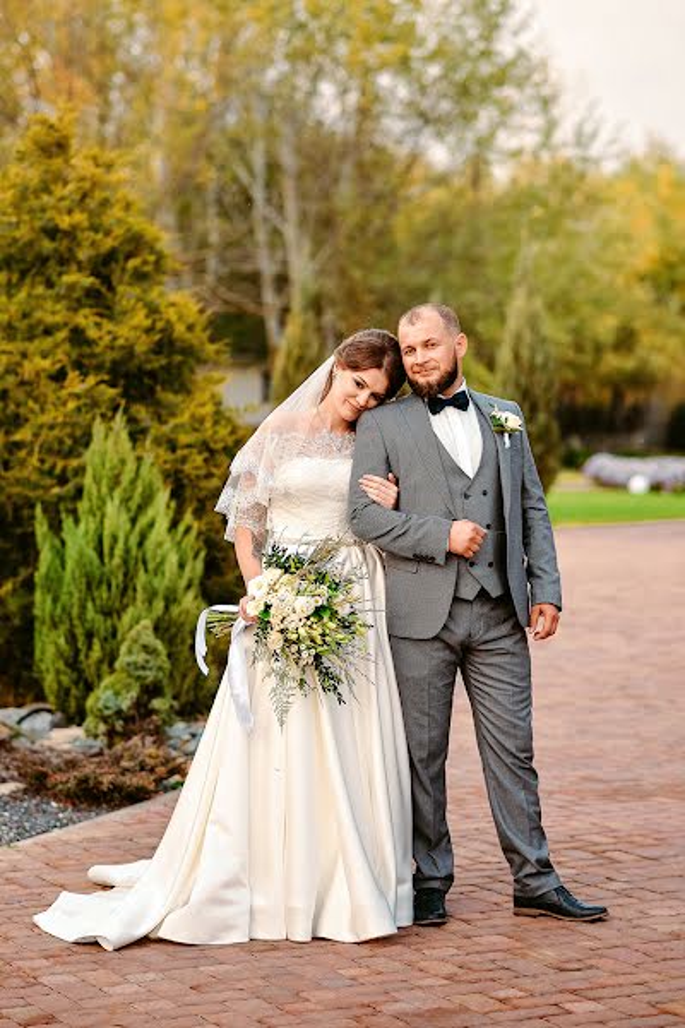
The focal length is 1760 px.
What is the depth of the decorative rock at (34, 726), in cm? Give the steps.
Edge pixels: (18, 724), (53, 724)
True span: about 20.1 cm
Span in pixels = 53 - 18 = 35 px
Depth = focal length * true span / span in pixels = 1760 * 20.1 / 35 = 1010.7 cm
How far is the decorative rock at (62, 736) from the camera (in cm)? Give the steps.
Edge pixels: (39, 741), (85, 738)
True span: about 25.9 cm
Span in pixels = sqrt((85 - 39)^2 + (741 - 738)^2) = 46 px
Depth = focal length * true span / span in pixels = 1760 * 25.9 / 46 = 991.0 cm
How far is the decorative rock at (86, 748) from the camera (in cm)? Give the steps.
Edge pixels: (73, 743), (103, 751)
True span: about 16.8 cm
Span in pixels = sqrt((103 - 73)^2 + (751 - 743)^2) = 31 px
Depth = focal length * true span / span in pixels = 1760 * 16.8 / 31 = 953.8 cm
